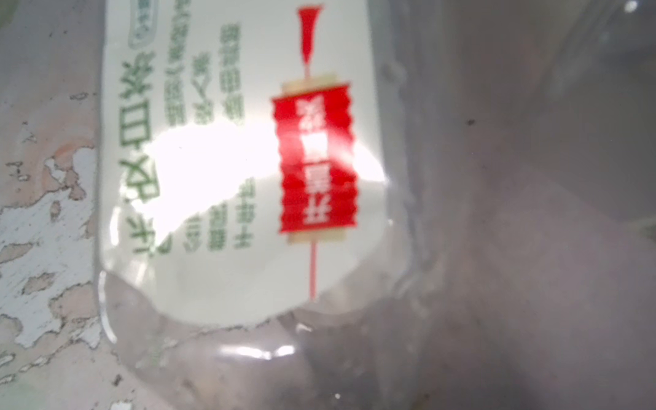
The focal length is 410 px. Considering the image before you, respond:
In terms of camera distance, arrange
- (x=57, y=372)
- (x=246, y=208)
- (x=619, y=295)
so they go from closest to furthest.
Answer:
1. (x=246, y=208)
2. (x=619, y=295)
3. (x=57, y=372)

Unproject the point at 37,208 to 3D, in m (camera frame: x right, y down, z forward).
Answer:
(-0.101, 0.001, 0.136)

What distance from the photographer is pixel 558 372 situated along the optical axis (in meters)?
0.097

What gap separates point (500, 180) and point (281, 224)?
6.8cm

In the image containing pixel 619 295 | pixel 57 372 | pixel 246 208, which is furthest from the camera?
pixel 57 372

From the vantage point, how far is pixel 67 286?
0.418ft

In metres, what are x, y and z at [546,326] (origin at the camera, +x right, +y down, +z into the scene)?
(0.049, 0.026, 0.099)

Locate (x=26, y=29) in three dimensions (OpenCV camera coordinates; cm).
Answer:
(-11.5, -6.2, 15.2)

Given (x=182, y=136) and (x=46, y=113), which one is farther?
(x=46, y=113)

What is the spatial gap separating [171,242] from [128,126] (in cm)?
2.0

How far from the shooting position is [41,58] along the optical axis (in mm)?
147

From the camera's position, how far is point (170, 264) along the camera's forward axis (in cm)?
6.2

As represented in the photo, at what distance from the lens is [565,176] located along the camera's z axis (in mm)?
104

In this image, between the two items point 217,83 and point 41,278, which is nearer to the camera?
point 217,83

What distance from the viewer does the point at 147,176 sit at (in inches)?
2.54

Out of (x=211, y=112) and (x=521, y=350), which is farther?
(x=521, y=350)

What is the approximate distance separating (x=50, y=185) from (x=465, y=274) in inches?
5.33

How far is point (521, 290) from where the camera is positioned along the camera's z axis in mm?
101

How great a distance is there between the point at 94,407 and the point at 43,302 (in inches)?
1.47

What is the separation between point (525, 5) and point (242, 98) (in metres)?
0.087

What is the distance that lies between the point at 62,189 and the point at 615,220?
0.159m

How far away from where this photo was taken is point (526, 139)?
0.107m

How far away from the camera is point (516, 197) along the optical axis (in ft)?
0.345
